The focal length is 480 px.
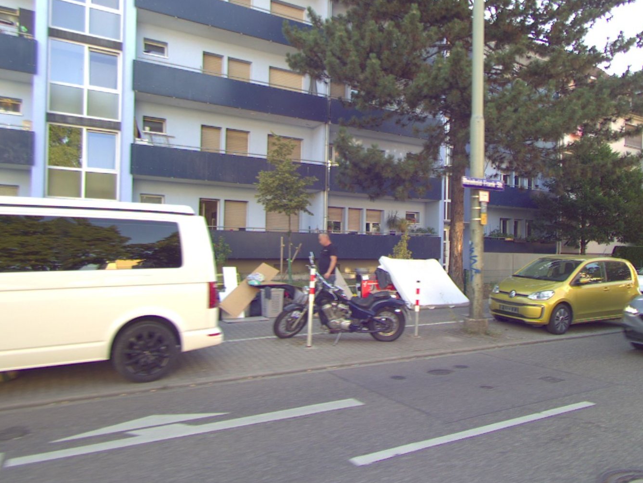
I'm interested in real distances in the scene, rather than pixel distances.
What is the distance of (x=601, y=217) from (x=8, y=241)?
25100 mm

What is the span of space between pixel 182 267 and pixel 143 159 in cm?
1213

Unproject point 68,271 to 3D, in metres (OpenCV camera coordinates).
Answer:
(-2.69, 0.31, 5.25)

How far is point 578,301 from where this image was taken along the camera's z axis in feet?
30.5

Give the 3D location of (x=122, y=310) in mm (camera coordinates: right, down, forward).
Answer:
(-2228, 737, 5497)

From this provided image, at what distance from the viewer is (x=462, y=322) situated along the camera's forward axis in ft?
28.6

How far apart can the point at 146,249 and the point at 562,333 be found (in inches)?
293

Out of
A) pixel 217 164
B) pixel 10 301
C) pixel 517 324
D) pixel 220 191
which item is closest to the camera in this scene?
pixel 10 301

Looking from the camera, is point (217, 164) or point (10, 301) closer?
point (10, 301)

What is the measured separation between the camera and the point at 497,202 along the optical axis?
25.9m

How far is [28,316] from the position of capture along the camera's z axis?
507 centimetres

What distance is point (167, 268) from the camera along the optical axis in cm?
577

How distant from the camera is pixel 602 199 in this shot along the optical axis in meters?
21.0

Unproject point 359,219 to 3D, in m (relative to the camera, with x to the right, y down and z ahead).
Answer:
(1.83, -0.99, 22.20)

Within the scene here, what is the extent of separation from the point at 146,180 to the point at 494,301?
43.9ft

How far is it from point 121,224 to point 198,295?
1.17 m

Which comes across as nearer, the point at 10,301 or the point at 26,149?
the point at 10,301

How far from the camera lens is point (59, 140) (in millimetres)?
21018

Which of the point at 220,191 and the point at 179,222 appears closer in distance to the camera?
the point at 179,222

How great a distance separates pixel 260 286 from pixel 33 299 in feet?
18.2

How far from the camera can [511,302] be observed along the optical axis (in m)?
9.25

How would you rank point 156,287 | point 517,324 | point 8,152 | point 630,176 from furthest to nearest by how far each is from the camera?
point 630,176 > point 8,152 > point 517,324 > point 156,287

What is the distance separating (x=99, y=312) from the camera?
5.37 m
